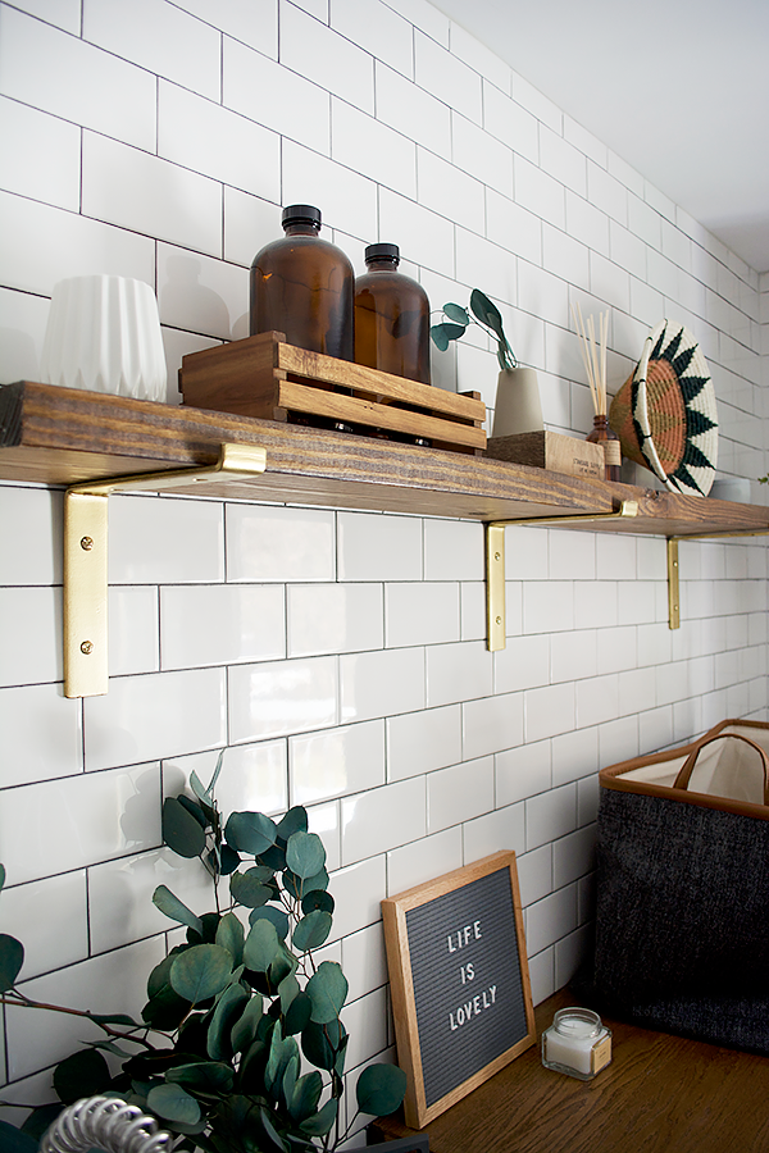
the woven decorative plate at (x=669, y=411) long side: 255 mm
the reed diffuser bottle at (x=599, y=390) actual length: 244 mm
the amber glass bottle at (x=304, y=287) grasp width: 89 mm
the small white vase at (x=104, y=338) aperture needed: 98 mm
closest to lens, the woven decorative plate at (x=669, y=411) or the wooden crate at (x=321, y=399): the wooden crate
